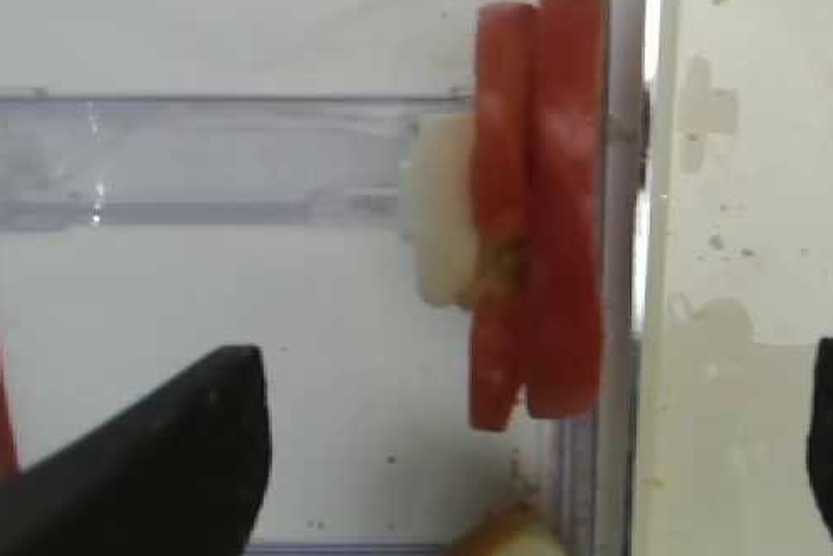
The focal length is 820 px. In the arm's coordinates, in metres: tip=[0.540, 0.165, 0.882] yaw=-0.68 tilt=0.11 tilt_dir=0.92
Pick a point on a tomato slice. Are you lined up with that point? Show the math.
Tomato slice: pixel (563, 311)
Spot straight below the gripper: (538, 303)
Error right in the image ≈ 0.005 m
Error up in the image ≈ -0.001 m
Image right, in the arm's axes = (cos(yaw), sin(yaw)) = (cos(-0.68), sin(-0.68)) = (0.778, -0.629)
Image up, in the arm's axes = (-sin(yaw), cos(yaw)) = (0.629, 0.778)
Move = error right × image right + error up × image up = 0.005 × (0.778, -0.629) + (-0.001) × (0.629, 0.778) = (0.003, -0.004) m
New position = tip + move = (0.540, 0.165) + (0.003, -0.004) = (0.543, 0.161) m
Length of the move = √(0.003² + (-0.004)²) = 0.005 m
Lined up (within 0.02 m)? 0.005 < 0.02, so yes
